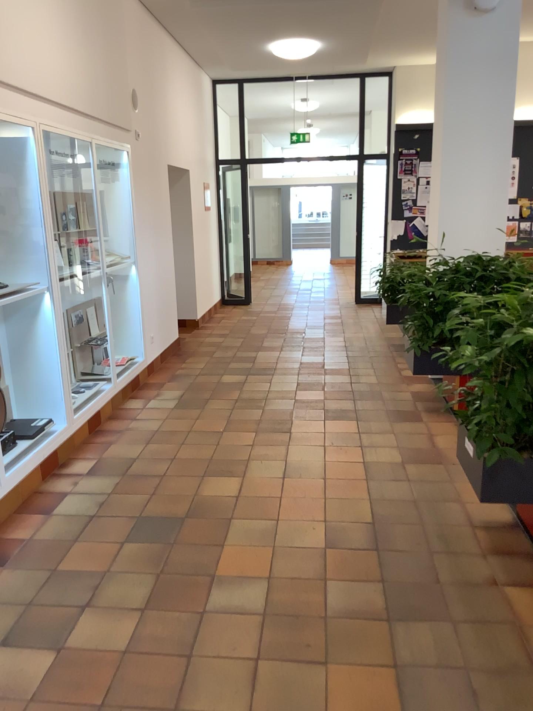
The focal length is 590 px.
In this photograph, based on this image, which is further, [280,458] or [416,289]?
[416,289]

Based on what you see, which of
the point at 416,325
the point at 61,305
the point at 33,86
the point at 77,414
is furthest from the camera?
the point at 416,325

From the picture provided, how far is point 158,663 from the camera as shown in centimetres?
215

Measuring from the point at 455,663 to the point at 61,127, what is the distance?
3695mm

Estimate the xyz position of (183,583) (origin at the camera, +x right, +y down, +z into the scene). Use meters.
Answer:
(-0.37, 1.05, 2.61)

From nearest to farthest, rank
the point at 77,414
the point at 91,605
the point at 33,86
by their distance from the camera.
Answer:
1. the point at 91,605
2. the point at 33,86
3. the point at 77,414

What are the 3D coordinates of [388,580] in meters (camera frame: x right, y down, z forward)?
(0.55, 1.03, 2.60)

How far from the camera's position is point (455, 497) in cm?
331

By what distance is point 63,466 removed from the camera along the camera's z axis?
379cm

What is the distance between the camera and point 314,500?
332cm

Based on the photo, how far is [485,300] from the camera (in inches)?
104

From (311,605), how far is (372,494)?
1.04 metres

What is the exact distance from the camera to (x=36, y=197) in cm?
378

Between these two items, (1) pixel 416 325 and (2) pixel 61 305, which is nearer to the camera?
(2) pixel 61 305

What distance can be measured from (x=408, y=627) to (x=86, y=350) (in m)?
3.06

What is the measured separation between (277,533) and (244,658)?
858mm

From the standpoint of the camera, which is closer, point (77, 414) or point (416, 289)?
point (77, 414)

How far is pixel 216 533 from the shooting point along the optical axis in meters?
3.01

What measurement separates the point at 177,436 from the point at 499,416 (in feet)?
8.12

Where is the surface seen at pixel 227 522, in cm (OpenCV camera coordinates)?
(-20, 93, 311)

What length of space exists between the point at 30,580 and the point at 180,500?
3.05 feet

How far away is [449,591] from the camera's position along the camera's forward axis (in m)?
2.52

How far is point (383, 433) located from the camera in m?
4.22
